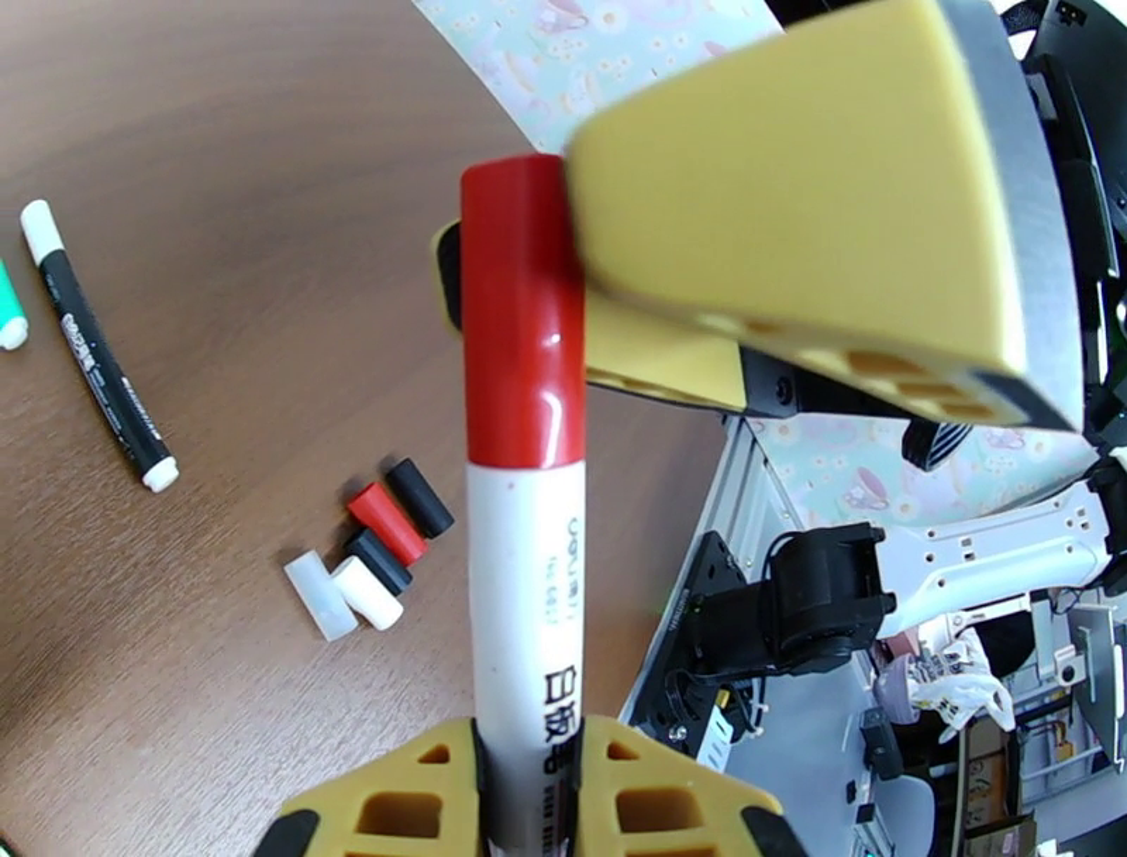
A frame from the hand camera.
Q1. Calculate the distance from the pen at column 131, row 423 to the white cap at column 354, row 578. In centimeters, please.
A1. 11 centimeters

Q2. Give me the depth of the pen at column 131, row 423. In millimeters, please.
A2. That's 181 millimeters.

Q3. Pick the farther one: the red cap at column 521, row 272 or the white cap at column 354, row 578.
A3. Farther: the white cap

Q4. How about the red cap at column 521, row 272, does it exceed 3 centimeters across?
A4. No.

